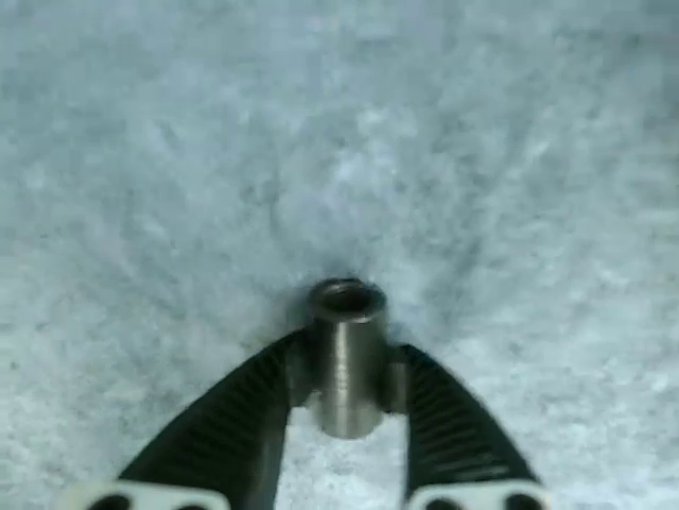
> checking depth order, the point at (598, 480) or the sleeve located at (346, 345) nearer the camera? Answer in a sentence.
Depth-wise, of the point at (598, 480) and the sleeve located at (346, 345), the nearer is the sleeve located at (346, 345).
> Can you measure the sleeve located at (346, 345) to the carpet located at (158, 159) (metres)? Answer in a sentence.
The estimated distance from the carpet located at (158, 159) to the sleeve located at (346, 345) is 0.064 m.
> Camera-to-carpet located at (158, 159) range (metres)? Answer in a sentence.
From the look of it, the carpet located at (158, 159) is 0.117 m from the camera.
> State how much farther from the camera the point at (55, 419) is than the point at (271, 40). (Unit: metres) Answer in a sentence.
The depth of the point at (55, 419) minus the depth of the point at (271, 40) comes out to 0.054 m.
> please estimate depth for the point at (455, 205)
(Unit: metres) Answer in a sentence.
From the lens, the point at (455, 205) is about 0.119 m away.
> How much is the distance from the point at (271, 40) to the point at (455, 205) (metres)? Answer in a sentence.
The direct distance between the point at (271, 40) and the point at (455, 205) works out to 0.057 m.
